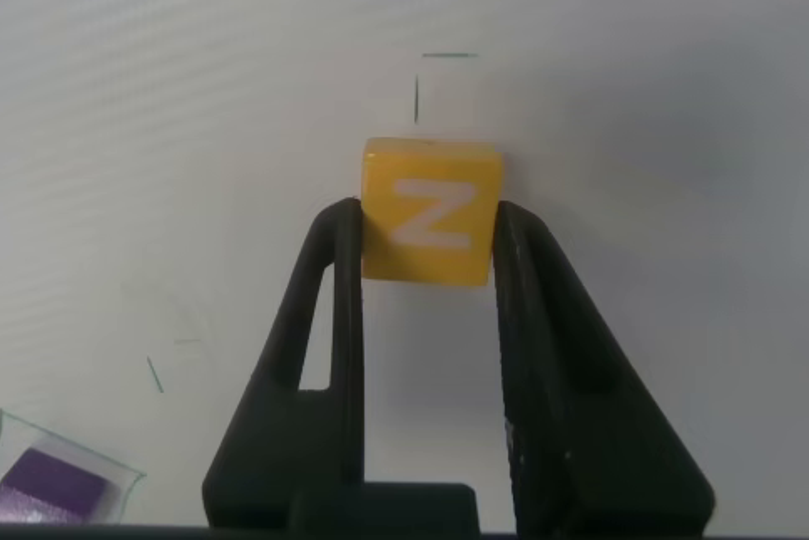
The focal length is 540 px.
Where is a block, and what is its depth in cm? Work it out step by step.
Location: (430, 179)
Endpoints: (363, 207), (493, 216)
Size in the image = sqrt((493 - 363)^2 + (216 - 207)^2) = 130 px
Real size: about 3.0 cm
Distance from the camera = focal length * real size / size in the image = 540 * 3.0 / 130 = 12.5 cm
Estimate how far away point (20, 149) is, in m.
0.144
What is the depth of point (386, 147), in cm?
12.4
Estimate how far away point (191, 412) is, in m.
0.179
